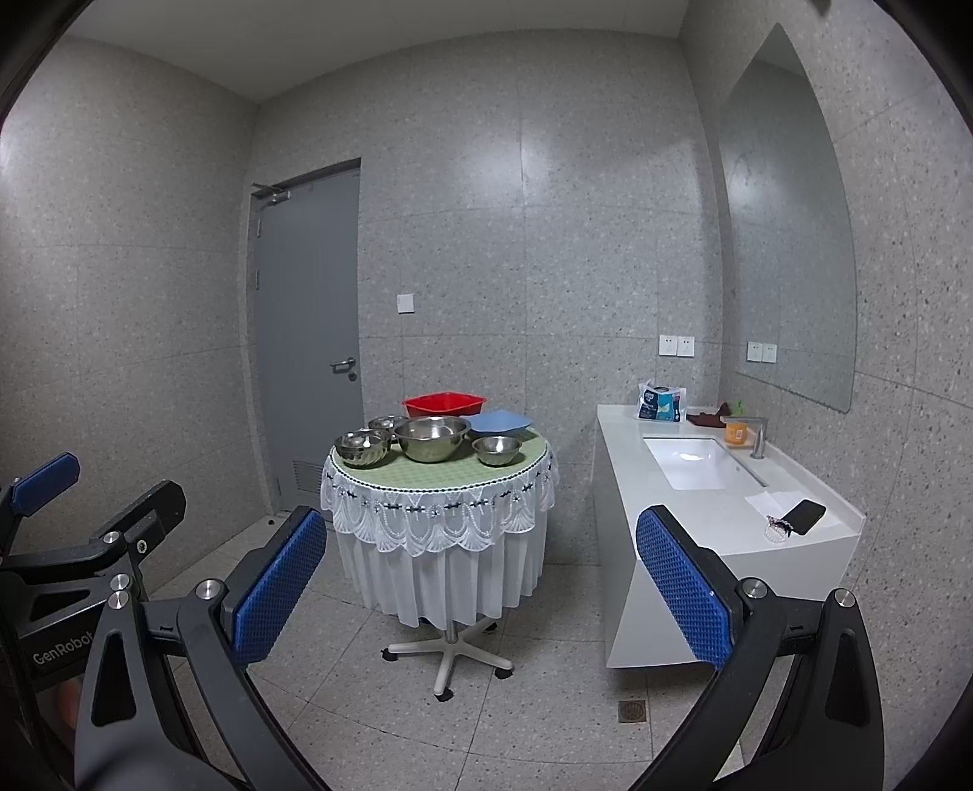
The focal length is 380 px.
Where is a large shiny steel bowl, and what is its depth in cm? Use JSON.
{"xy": [427, 440], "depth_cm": 87.0}
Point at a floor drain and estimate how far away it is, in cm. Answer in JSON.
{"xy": [630, 709], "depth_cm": 87.9}
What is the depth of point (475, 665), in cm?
116.8
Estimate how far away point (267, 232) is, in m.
1.895
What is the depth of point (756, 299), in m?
1.068
